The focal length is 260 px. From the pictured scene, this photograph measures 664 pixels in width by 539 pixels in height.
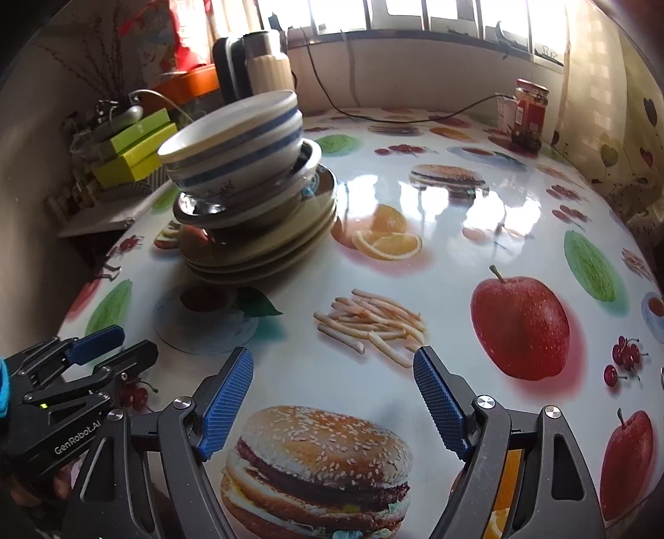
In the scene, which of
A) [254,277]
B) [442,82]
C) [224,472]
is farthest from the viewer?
[442,82]

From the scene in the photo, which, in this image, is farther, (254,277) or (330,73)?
(330,73)

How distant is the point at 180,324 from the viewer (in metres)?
0.170

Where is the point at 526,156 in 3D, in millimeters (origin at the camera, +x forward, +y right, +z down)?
(299, 329, -214)

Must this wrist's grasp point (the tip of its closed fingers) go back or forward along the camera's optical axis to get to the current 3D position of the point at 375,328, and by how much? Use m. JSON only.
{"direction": "forward", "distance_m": 0.019}

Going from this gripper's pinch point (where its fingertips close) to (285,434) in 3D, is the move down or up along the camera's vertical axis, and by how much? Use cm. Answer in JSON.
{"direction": "down", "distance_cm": 4.2}

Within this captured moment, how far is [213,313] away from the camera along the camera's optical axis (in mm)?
173

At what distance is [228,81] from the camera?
29.7 centimetres

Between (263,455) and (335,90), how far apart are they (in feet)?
2.364

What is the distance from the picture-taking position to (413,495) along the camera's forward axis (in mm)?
84

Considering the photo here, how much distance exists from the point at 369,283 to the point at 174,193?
1.170 feet

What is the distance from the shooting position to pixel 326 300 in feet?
0.547

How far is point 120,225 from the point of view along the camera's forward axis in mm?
349

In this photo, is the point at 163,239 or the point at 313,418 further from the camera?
the point at 163,239

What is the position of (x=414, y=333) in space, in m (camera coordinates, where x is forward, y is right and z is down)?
(0.142, 0.049, 0.030)

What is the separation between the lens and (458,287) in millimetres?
158

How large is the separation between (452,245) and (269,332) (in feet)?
0.489

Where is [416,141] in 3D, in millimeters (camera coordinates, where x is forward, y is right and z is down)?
(335, 130, -217)

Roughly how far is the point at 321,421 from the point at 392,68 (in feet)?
2.275

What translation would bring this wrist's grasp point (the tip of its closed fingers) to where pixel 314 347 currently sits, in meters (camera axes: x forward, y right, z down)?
(0.016, -0.011, 0.002)

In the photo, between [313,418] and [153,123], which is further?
[153,123]

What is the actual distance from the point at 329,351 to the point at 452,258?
112 millimetres

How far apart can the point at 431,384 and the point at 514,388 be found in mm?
67

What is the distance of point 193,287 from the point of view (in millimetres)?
194

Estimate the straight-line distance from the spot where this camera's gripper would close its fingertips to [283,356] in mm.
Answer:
34

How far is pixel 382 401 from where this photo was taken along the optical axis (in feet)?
0.392

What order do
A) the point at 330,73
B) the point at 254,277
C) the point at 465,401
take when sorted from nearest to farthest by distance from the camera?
1. the point at 465,401
2. the point at 254,277
3. the point at 330,73
